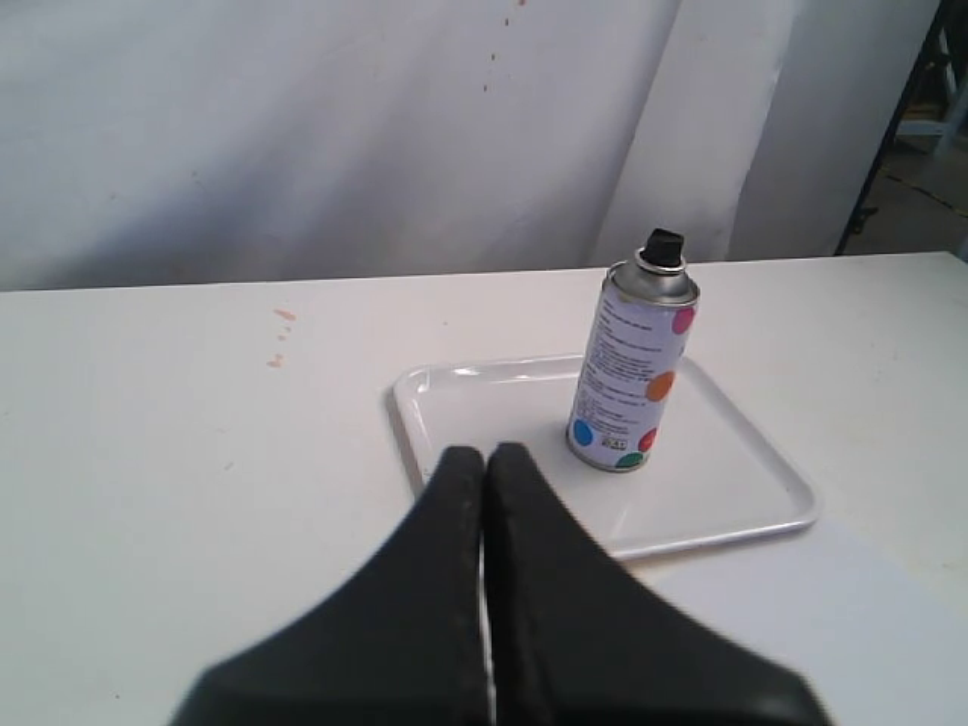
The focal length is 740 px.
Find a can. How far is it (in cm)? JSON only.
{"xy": [651, 298], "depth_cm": 45.7}
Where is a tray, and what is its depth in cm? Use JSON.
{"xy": [714, 484], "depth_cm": 54.2}
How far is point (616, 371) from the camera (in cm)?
49.2
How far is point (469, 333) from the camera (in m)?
0.68
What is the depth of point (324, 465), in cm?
50.9
